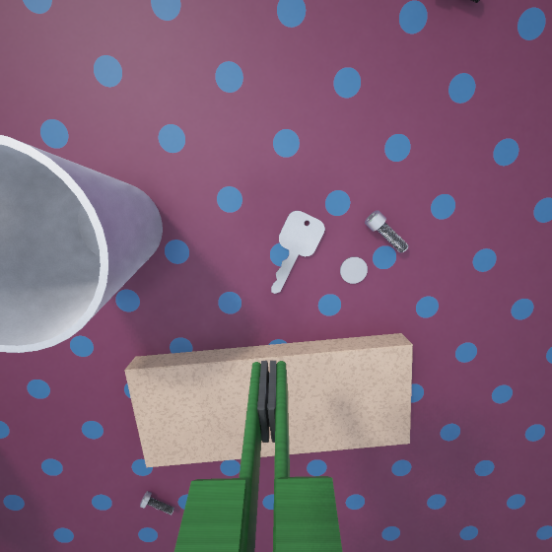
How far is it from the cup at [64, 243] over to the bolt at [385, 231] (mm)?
207mm

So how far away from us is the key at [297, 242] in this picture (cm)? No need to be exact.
Somewhere near 22cm.

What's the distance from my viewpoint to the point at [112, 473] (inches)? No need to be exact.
I'd estimate 10in.

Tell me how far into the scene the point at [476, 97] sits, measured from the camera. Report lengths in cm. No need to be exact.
The depth is 20cm.

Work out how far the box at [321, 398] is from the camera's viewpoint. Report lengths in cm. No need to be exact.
Estimated at 23cm.

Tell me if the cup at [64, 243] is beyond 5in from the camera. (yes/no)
Yes.

